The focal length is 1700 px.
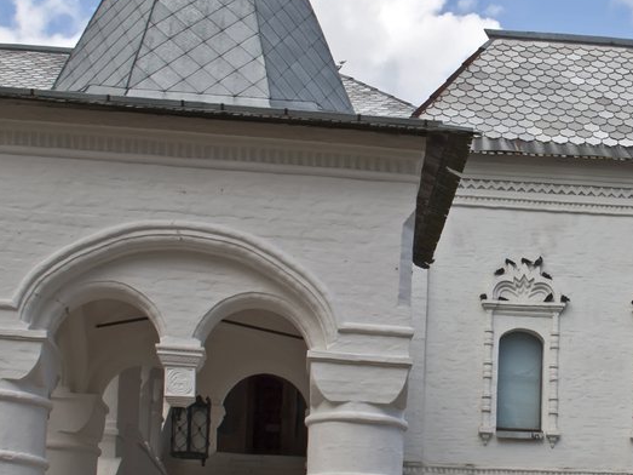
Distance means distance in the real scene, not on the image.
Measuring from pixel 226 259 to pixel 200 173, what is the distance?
58 centimetres

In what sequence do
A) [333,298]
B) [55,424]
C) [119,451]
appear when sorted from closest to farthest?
[333,298] < [55,424] < [119,451]

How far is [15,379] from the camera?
1062cm

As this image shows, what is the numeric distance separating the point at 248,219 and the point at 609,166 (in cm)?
857

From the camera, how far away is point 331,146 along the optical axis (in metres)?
11.0

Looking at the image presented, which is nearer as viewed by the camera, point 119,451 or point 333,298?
point 333,298

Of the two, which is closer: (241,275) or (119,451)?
(241,275)

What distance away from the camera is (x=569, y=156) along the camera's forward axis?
734 inches

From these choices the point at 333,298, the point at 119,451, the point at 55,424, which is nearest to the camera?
the point at 333,298

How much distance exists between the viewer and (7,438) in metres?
10.6

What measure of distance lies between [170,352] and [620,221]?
903cm

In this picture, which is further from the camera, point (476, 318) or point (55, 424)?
point (476, 318)

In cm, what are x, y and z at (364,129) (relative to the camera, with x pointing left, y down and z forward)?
(-31, -69, 1094)

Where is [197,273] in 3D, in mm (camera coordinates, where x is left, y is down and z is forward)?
(747, 227, 11022)

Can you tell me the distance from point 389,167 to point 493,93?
876 cm

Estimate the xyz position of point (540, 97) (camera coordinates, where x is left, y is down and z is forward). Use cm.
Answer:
(-259, -162, 1961)

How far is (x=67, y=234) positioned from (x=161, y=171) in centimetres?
71

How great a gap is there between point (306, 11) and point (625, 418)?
303 inches

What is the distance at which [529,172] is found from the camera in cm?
1882

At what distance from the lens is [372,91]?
838 inches

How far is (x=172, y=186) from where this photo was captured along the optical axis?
1105 centimetres

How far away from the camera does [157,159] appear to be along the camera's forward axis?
437 inches

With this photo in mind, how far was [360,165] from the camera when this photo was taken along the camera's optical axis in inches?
437
